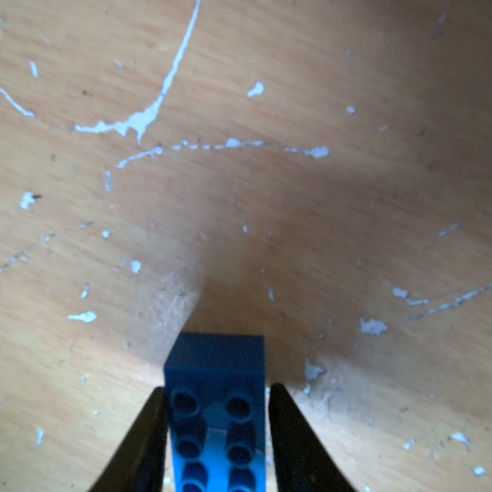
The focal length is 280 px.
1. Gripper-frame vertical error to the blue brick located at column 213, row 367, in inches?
up 0.7 inches
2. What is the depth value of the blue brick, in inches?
~3.3 inches
